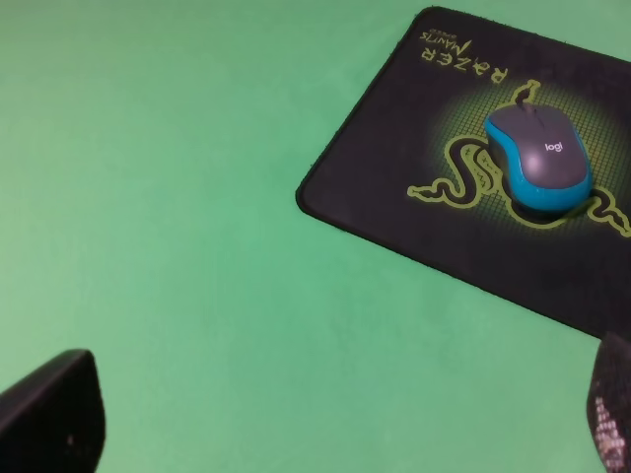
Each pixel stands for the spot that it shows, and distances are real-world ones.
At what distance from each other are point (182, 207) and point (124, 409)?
0.147 meters

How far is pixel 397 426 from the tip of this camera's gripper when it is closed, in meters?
0.242

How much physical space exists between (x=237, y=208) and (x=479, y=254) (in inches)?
6.82

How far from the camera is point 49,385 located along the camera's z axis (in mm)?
106

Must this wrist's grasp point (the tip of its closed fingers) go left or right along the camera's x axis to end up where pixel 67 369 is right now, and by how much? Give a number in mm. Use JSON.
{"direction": "left", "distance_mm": 50}

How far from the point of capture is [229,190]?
0.442m

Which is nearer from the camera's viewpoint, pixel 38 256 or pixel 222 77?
pixel 38 256

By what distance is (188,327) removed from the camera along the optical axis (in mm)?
385

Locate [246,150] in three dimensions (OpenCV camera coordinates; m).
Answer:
(-0.056, -0.069, 0.462)

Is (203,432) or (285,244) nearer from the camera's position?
(203,432)

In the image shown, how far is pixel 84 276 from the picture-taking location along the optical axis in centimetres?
40.8

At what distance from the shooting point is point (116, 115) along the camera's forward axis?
486 millimetres

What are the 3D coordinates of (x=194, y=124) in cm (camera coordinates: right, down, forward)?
(-10.0, -9.2, 47.8)

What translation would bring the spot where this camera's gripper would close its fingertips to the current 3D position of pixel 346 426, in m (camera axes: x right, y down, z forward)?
(0.012, 0.078, 0.225)

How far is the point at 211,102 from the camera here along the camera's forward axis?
0.490m

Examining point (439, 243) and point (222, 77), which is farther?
point (222, 77)

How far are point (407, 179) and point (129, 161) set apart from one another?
0.695ft

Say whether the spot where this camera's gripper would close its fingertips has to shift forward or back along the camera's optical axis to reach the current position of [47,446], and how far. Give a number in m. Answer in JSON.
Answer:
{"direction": "back", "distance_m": 0.018}

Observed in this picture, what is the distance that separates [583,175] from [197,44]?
335 mm

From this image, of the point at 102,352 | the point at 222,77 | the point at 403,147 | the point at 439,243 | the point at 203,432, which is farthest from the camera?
the point at 222,77

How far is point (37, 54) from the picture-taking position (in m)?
0.527

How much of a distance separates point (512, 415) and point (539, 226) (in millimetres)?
133

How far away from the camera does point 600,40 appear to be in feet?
1.676

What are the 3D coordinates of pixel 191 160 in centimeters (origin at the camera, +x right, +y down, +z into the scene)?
(-9.8, -6.1, 45.9)

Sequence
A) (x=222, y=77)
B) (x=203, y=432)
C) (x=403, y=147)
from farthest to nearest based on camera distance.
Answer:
(x=222, y=77) → (x=403, y=147) → (x=203, y=432)

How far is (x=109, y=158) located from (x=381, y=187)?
0.686 ft

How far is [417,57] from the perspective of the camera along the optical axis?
0.508 metres
